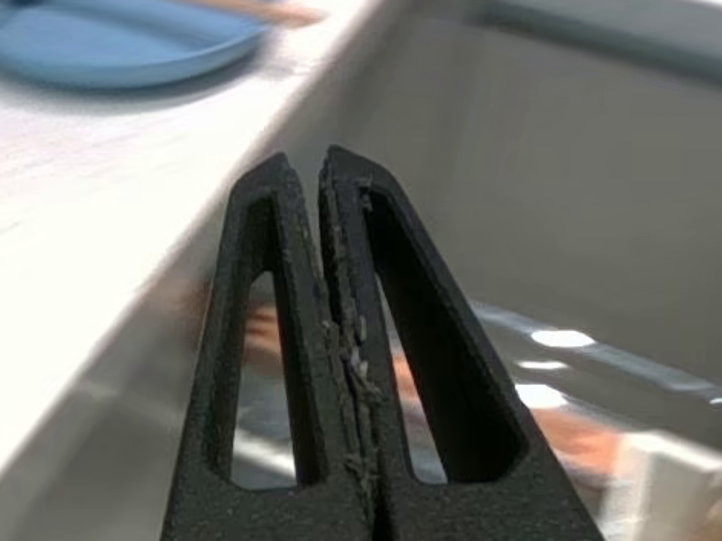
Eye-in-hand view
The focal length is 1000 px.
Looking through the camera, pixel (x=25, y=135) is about 0.463 m away.
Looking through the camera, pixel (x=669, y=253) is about 0.835 m away.
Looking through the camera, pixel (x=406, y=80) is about 0.812 m away.
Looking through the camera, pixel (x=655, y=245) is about 0.835 m away.
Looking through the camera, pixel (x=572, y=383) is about 0.952 m away.
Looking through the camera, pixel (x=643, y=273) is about 0.855 m away.
